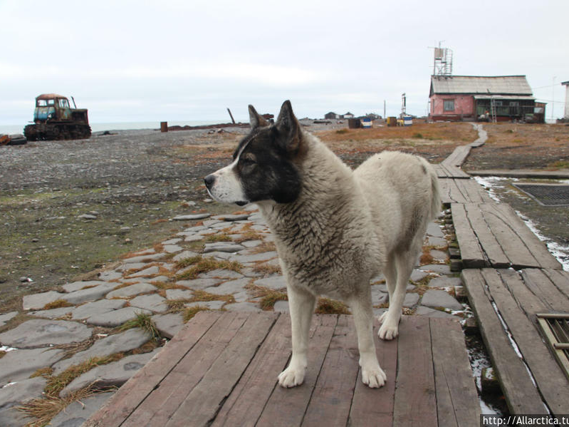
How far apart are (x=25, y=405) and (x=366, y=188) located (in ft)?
9.45

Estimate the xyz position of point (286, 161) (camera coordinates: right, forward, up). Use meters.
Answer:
(0.01, 2.82, 0.35)

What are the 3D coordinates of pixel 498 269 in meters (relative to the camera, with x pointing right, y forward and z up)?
(2.38, 4.64, -0.63)

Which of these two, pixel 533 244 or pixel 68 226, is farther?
pixel 68 226

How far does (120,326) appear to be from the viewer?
4.14 m

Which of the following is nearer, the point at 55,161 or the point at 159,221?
the point at 159,221

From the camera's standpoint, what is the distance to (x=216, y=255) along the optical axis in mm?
6217

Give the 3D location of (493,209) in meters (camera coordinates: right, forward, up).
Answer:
(3.62, 7.21, 0.06)

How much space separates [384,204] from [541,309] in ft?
5.70

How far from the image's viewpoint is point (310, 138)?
297 cm

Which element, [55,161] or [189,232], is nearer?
[189,232]

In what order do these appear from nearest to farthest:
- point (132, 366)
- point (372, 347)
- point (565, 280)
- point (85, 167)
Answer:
point (372, 347)
point (132, 366)
point (565, 280)
point (85, 167)

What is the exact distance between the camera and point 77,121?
35423 millimetres

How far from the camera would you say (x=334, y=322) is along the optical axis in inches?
147

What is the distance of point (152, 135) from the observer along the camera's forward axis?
3599cm

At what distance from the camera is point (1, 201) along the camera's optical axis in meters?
10.0

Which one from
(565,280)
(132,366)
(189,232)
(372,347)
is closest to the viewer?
(372,347)

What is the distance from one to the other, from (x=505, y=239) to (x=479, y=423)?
3793mm

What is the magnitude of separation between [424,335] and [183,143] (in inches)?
941

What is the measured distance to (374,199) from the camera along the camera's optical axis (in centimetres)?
314

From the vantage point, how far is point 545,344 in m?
3.00

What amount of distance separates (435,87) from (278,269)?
53132 millimetres

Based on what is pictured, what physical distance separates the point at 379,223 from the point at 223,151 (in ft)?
59.1
